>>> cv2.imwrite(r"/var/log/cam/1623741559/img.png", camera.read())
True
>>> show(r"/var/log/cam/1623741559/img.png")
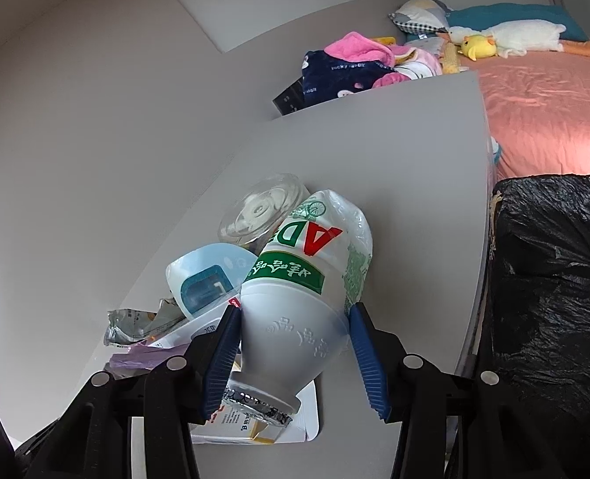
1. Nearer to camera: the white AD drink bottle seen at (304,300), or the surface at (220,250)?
the white AD drink bottle seen at (304,300)
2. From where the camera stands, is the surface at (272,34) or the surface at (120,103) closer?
the surface at (120,103)
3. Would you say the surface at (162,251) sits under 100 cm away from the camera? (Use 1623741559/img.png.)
yes
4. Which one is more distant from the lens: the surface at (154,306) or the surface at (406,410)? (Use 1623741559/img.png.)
the surface at (154,306)
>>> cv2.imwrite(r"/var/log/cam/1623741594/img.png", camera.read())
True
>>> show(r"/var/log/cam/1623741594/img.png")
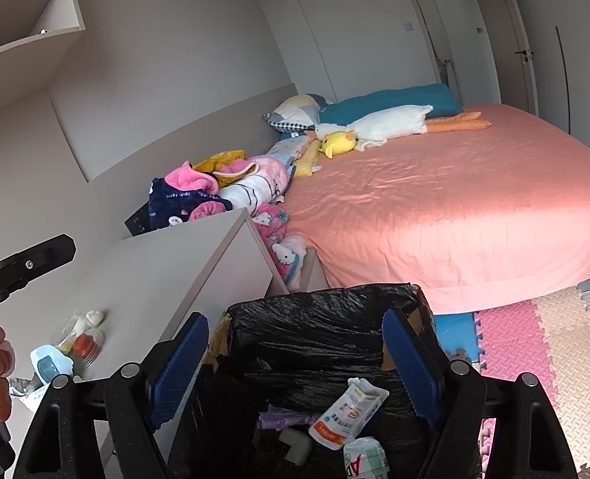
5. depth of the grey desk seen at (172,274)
43 cm
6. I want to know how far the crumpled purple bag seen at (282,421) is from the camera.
41 cm
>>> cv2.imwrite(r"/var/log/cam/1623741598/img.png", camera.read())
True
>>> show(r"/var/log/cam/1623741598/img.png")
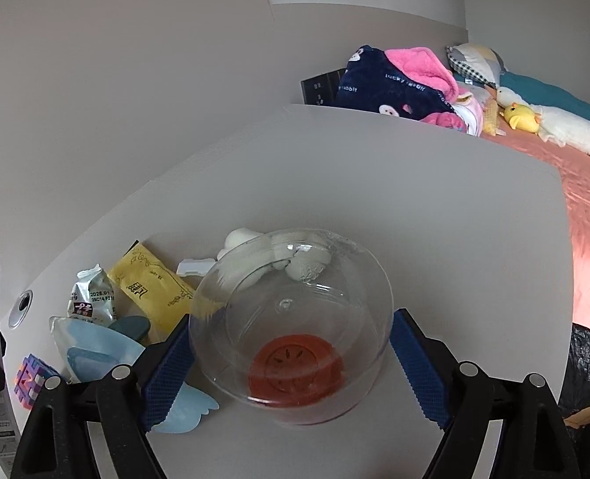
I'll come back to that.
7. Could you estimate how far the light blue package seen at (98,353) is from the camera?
10 cm
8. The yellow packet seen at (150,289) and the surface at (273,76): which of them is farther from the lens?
the surface at (273,76)
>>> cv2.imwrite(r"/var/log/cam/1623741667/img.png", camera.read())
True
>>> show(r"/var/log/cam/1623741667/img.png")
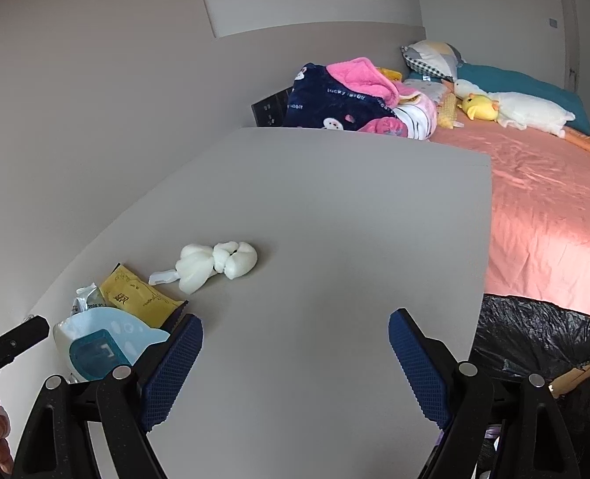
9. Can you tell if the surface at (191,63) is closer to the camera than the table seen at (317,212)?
no
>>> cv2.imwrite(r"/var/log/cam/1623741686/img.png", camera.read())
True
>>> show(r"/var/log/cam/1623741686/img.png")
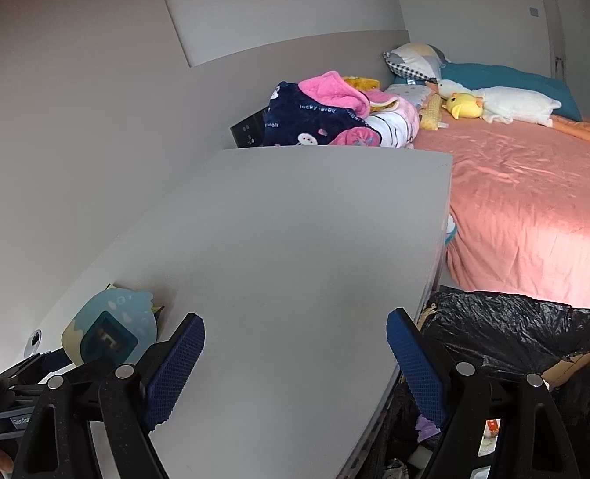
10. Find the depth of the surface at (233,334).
22 cm
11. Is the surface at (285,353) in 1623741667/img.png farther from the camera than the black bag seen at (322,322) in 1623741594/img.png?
no
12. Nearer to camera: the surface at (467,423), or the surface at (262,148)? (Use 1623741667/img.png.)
the surface at (467,423)
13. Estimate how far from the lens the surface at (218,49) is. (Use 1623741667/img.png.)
44 cm
